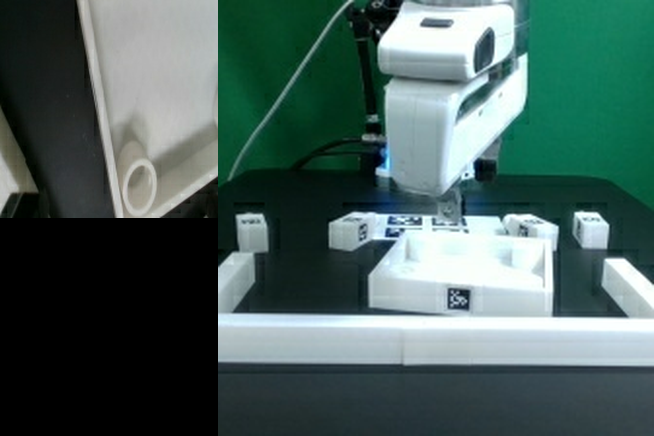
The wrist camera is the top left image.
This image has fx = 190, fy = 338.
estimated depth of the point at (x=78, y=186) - 19 centimeters
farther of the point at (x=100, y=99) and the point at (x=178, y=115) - the point at (x=178, y=115)
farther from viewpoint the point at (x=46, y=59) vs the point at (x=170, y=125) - the point at (x=170, y=125)
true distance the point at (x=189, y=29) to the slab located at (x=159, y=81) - 4 centimeters
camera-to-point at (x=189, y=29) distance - 19 centimeters
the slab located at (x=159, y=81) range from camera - 19 centimeters
